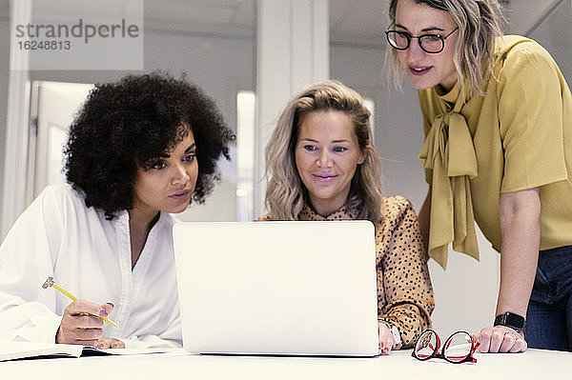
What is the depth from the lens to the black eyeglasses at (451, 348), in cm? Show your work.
Edge pixels: (415, 344), (479, 347)
Actual span across the line of sight ≈ 10.6 cm
Apparent span = sqrt((479 - 415)^2 + (347 - 344)^2) = 64 px
Focal length ≈ 620 px
Distance from the camera = focal length * actual span / apparent span = 620 * 10.6 / 64 = 102.7 cm
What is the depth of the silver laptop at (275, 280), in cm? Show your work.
Edge pixels: (177, 289), (376, 286)
Actual span across the line of sight ≈ 31.4 cm
Apparent span = sqrt((376 - 177)^2 + (289 - 286)^2) = 199 px
Distance from the camera = focal length * actual span / apparent span = 620 * 31.4 / 199 = 97.8 cm
